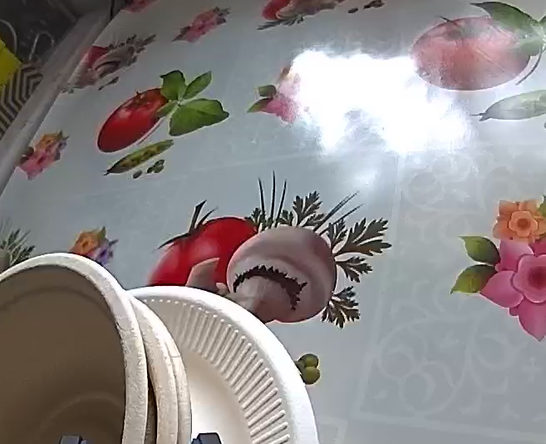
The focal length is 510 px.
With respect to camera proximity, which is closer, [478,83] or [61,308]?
[61,308]

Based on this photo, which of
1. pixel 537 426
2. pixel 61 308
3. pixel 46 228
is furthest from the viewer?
pixel 46 228

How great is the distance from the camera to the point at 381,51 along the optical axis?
289 mm

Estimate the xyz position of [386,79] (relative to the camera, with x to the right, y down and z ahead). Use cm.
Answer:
(6.5, -7.9, 27.1)

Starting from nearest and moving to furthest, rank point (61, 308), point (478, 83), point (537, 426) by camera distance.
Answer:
1. point (537, 426)
2. point (61, 308)
3. point (478, 83)

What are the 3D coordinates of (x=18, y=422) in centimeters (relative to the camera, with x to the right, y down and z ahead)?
(-9.5, 7.6, 16.6)

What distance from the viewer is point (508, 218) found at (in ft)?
0.616

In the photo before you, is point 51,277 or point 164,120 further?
point 164,120

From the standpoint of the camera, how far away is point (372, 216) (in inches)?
8.56

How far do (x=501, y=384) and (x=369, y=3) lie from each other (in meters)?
0.266

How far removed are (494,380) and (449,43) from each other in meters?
0.191

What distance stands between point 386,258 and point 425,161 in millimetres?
53

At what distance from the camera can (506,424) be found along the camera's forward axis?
0.142m

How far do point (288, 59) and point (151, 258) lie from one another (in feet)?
0.527

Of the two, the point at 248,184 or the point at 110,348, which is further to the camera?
the point at 248,184

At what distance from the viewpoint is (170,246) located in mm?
264

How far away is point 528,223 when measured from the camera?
7.19 inches

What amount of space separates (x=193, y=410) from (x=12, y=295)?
7.8 cm

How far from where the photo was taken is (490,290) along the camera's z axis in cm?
17.4

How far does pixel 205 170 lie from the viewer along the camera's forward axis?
0.954 ft

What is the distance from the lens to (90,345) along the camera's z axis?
0.523ft

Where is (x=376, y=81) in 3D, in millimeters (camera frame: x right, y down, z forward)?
(60, -78, 274)

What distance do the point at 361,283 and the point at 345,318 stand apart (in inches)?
0.62
